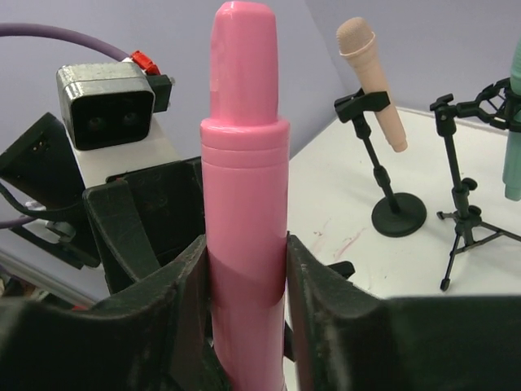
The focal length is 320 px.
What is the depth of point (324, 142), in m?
0.987
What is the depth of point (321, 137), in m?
1.010
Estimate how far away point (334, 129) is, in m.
0.999
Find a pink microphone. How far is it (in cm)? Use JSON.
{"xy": [245, 136], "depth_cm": 10.4}
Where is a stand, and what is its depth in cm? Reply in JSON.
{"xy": [399, 215], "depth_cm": 66.3}
